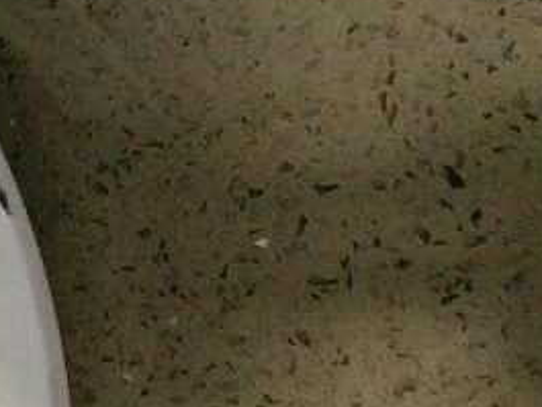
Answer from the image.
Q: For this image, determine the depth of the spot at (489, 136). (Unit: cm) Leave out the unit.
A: 13.5
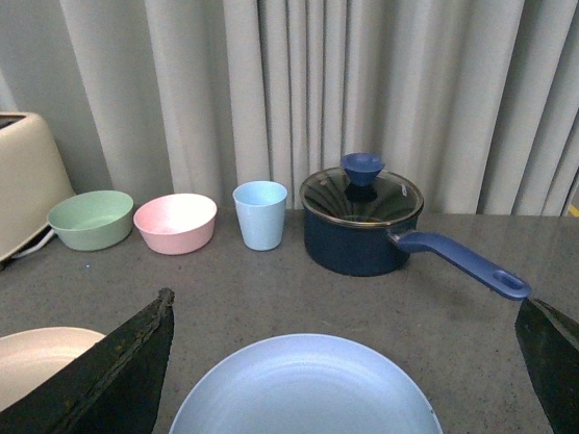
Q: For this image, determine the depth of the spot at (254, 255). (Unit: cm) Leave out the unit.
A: 60.8
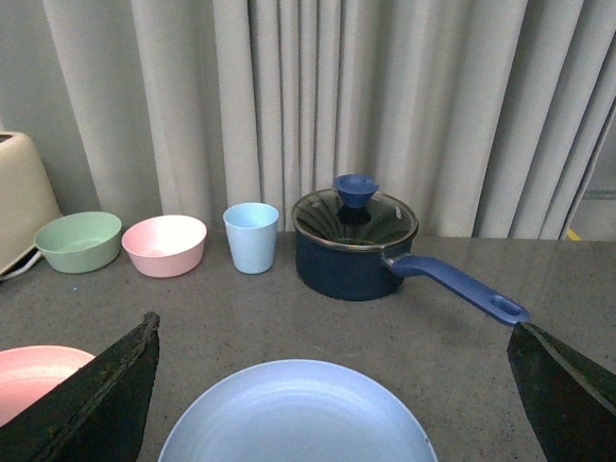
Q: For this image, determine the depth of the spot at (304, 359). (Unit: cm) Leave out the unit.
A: 46.5
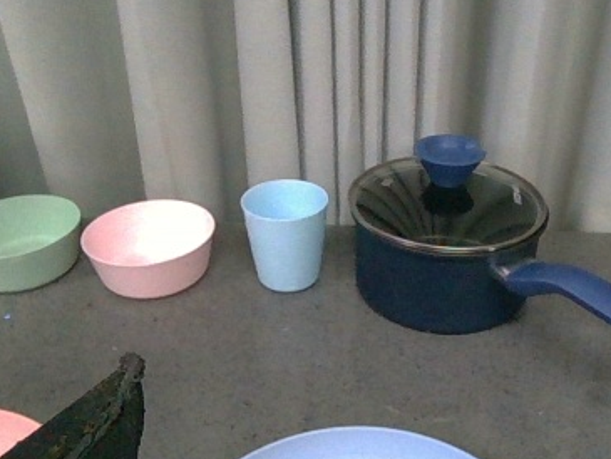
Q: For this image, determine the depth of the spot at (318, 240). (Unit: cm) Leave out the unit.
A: 59.8
